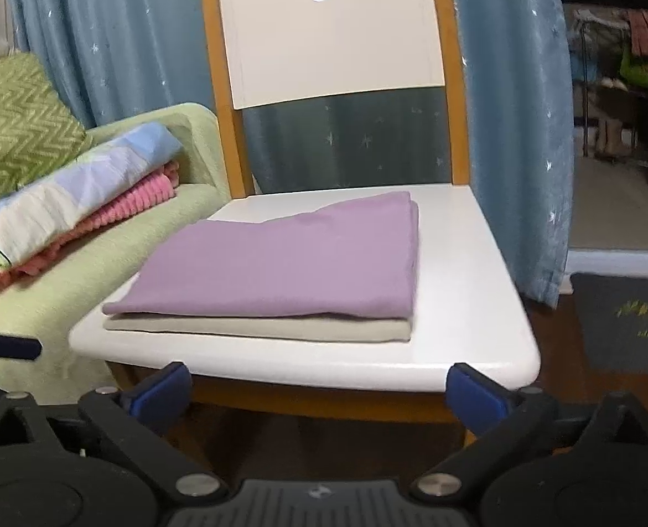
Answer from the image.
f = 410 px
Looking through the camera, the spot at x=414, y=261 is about 317 millimetres away.
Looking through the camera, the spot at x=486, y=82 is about 735 millimetres away.
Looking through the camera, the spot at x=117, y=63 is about 949 millimetres away.
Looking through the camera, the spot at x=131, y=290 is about 365 millimetres away.
